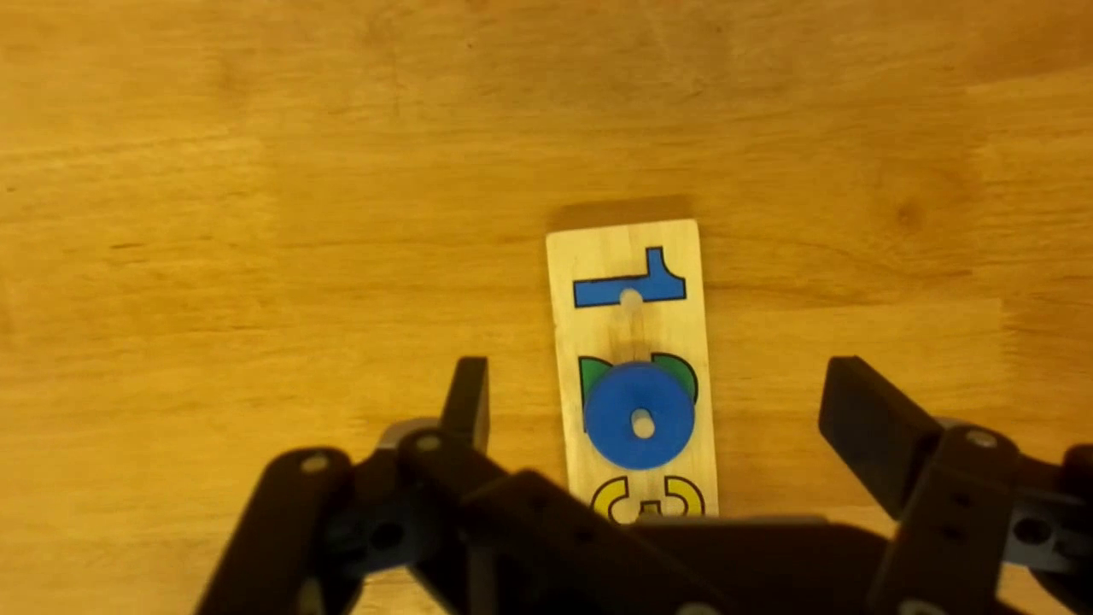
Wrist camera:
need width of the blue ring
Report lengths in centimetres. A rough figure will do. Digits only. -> 4
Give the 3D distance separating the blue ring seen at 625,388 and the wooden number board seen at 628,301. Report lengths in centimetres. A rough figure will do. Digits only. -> 3
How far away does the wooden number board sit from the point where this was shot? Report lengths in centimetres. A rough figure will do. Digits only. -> 23
